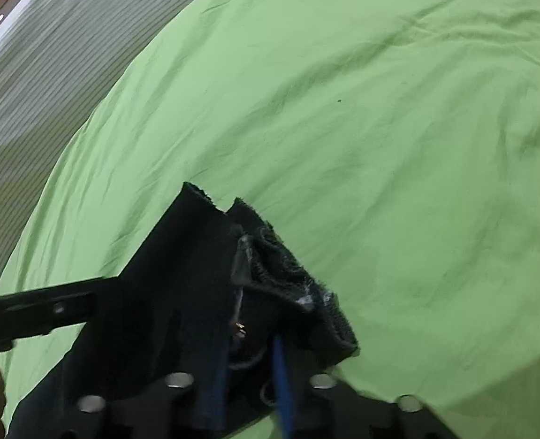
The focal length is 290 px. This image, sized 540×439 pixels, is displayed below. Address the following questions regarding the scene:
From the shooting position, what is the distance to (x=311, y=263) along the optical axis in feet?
0.490

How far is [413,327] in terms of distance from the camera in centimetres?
11.0

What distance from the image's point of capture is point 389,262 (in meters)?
0.131

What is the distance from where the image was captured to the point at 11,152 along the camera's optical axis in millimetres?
320

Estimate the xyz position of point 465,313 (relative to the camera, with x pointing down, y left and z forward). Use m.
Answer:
(0.038, -0.087, 0.101)

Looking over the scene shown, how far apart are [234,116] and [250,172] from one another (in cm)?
6.3

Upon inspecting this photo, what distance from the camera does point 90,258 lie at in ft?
0.769

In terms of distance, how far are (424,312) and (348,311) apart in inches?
1.43

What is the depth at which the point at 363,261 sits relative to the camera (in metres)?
0.137

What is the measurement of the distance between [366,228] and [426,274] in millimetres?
40

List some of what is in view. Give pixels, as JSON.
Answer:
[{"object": "black pants", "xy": [177, 298]}]

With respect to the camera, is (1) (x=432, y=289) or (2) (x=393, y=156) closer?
(1) (x=432, y=289)

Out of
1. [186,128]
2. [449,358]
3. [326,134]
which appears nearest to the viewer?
[449,358]

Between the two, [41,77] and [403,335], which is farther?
[41,77]

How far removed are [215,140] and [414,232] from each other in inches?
6.57

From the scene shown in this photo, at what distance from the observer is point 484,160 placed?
127mm

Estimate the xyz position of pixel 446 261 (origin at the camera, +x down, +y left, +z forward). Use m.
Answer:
(0.017, -0.084, 0.118)

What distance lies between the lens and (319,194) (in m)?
0.166
